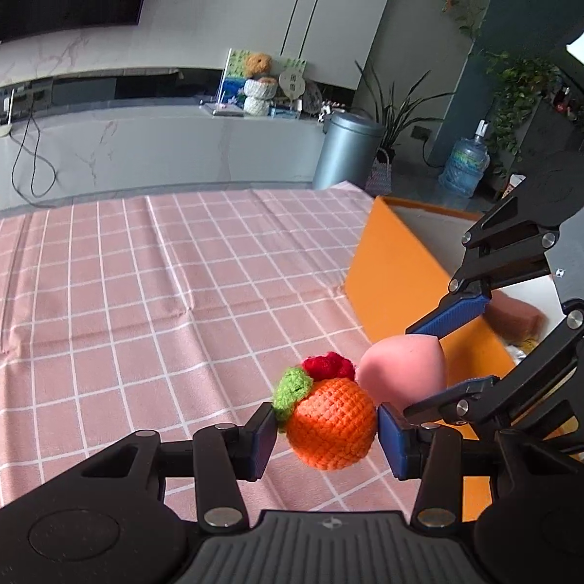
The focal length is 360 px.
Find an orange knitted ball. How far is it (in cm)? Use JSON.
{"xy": [330, 427], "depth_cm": 13.8}
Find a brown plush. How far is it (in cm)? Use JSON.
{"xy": [257, 64], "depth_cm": 125.1}
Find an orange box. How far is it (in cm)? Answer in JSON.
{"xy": [409, 253], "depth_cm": 28.8}
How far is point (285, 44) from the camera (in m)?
1.318
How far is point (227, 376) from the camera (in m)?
0.274
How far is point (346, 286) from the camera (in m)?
0.395
